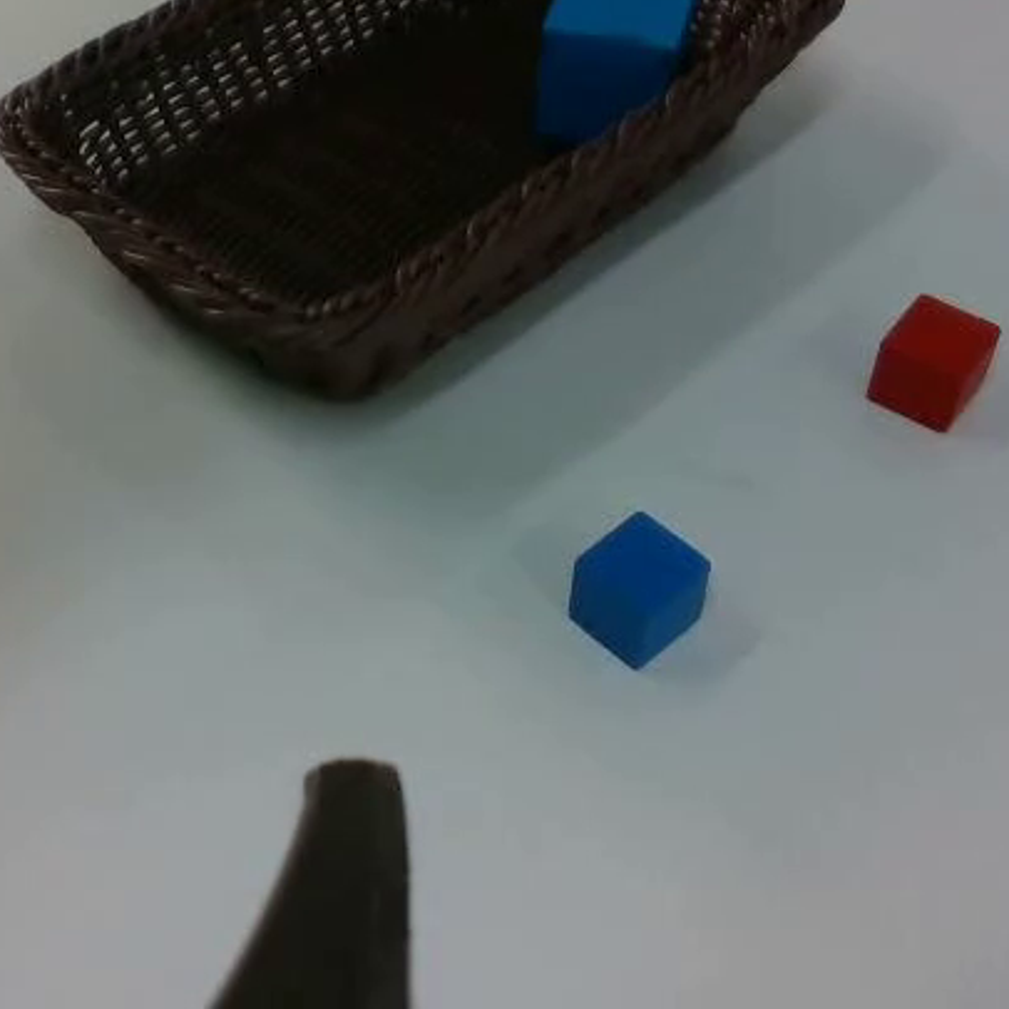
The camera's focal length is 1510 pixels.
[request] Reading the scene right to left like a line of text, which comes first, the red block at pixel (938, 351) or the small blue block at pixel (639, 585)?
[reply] the red block
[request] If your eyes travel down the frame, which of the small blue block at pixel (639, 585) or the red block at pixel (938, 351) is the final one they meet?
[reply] the small blue block
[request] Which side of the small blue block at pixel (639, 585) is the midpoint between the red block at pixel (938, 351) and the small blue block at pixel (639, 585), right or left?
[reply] right
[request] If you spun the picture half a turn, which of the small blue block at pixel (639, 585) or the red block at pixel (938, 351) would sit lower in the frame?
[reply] the red block
